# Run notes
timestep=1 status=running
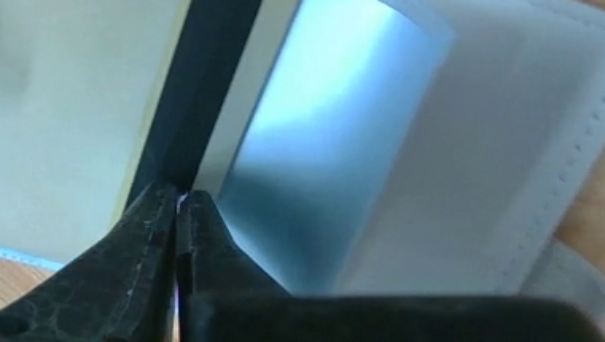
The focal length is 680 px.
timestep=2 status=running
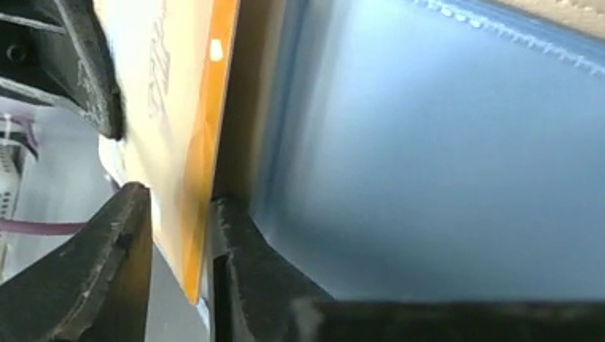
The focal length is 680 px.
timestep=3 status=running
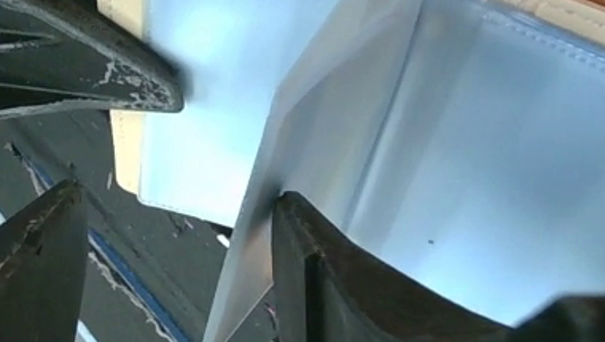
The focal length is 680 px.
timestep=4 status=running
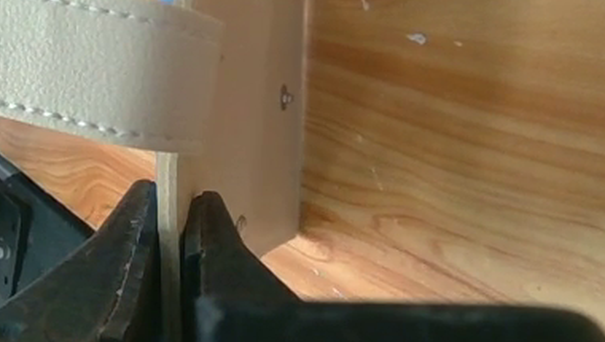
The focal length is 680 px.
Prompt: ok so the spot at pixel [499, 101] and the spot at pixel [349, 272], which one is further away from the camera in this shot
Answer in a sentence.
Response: Of the spot at pixel [499, 101] and the spot at pixel [349, 272], the one with the larger depth is the spot at pixel [349, 272].

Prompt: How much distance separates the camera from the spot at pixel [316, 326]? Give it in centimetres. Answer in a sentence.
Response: The spot at pixel [316, 326] is at a depth of 3.5 cm.

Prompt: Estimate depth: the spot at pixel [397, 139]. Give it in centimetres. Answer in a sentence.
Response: Looking through the camera, the spot at pixel [397, 139] is about 23.4 cm away.

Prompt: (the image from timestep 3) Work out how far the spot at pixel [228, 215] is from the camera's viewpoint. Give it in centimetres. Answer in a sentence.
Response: The spot at pixel [228, 215] lies at roughly 20.6 cm from the camera.

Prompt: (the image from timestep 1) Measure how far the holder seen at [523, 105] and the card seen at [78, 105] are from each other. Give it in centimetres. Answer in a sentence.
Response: In the real scene, the holder seen at [523, 105] and the card seen at [78, 105] are separated by 8.3 cm, point to point.

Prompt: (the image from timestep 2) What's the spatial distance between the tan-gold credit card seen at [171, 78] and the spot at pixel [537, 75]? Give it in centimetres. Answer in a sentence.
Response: Between the tan-gold credit card seen at [171, 78] and the spot at pixel [537, 75], the distance is 7.5 cm.

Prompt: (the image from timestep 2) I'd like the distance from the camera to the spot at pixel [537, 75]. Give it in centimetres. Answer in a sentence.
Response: Looking through the camera, the spot at pixel [537, 75] is about 9.3 cm away.

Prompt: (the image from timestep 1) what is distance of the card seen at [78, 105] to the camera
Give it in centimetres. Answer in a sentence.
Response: The camera depth at the card seen at [78, 105] is 13.3 cm.

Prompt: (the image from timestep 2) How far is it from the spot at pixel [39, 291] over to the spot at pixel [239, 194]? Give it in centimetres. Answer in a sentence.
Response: The actual distance between the spot at pixel [39, 291] and the spot at pixel [239, 194] is close to 5.6 cm.

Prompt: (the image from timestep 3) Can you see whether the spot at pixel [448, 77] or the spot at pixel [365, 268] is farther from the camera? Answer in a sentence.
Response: Between the spot at pixel [448, 77] and the spot at pixel [365, 268], the more distant from the lens is the spot at pixel [448, 77].

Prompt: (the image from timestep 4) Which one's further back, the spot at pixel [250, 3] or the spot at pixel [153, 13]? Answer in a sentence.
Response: As for the spot at pixel [250, 3] and the spot at pixel [153, 13], the farther away is the spot at pixel [250, 3].

